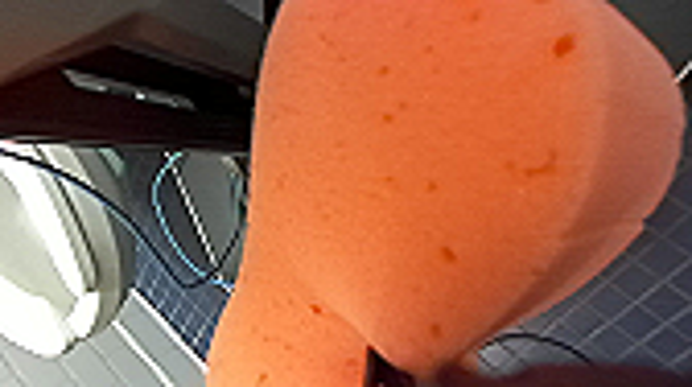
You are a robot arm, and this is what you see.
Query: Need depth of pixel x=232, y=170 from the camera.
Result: 0.481 m.
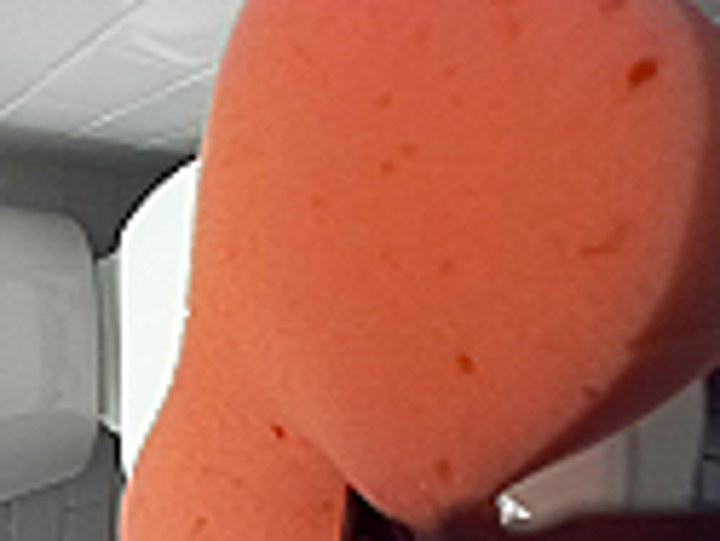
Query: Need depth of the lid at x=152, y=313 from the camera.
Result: 0.455 m.
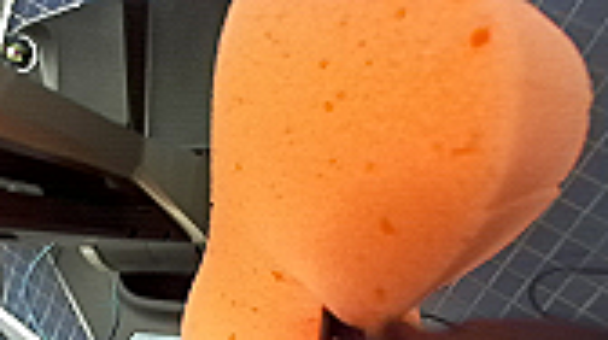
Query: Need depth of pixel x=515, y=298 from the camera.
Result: 0.610 m.
